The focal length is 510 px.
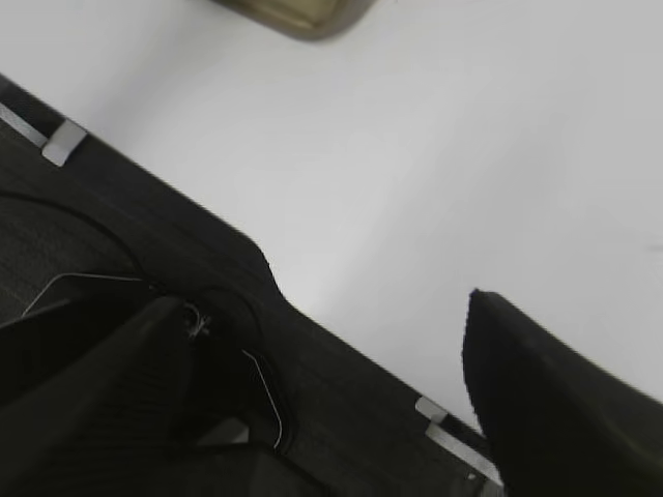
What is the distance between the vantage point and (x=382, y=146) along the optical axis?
384 mm

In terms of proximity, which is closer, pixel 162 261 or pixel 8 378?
pixel 8 378

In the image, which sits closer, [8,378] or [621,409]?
[621,409]

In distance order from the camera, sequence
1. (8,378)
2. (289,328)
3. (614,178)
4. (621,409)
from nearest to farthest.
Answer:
(621,409) → (614,178) → (8,378) → (289,328)

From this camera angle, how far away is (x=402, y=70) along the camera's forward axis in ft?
1.311

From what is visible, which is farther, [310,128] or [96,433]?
[310,128]

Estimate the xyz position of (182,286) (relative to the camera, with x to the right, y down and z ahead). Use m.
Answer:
(-0.292, 0.109, 0.985)

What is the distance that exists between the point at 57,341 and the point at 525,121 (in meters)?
0.590

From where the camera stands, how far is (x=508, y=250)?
36.2 cm

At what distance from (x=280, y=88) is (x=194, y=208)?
668mm

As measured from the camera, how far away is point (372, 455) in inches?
35.93

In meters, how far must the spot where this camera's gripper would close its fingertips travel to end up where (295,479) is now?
0.219

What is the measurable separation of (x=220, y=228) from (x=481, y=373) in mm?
935

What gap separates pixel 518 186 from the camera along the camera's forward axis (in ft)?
1.226

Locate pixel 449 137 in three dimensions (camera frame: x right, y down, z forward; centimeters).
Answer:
(8.7, -7.0, 38.5)

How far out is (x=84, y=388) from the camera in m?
0.080

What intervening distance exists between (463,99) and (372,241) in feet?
0.436

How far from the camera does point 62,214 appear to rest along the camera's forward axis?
1.012 metres

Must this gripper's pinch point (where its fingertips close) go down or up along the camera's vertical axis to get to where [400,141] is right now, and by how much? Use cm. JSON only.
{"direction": "up", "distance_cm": 9.2}

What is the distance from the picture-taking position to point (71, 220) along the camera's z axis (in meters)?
1.009

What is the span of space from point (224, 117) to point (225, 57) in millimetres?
52

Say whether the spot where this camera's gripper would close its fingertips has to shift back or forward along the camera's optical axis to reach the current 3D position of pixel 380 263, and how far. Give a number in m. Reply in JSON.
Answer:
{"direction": "forward", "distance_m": 0.240}

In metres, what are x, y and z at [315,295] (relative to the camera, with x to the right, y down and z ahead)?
(-0.013, 0.046, 0.358)

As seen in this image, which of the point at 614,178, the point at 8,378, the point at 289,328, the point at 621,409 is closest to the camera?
the point at 621,409

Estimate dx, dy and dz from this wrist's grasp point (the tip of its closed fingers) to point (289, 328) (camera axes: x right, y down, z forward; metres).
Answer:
(-0.083, 0.162, 0.842)

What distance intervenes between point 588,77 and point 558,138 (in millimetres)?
58

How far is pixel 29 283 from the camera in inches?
38.66
